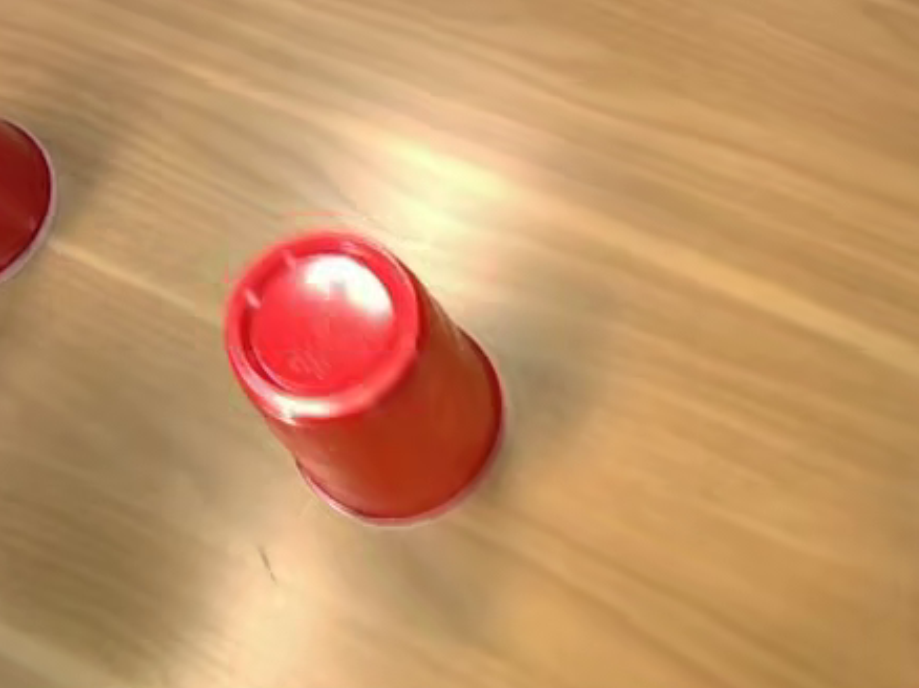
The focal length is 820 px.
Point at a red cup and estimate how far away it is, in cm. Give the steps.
Position in the image: (380, 397)
Edges: (285, 444), (437, 306)
Size in pixels = √((437 - 285)² + (444 - 306)²) = 205 px
Real size ≈ 6.7 cm
Distance from the camera = focal length × real size / size in pixels = 820 × 6.7 / 205 = 26.8 cm
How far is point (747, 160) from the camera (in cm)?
38.1
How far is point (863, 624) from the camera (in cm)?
33.8
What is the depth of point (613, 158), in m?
0.382
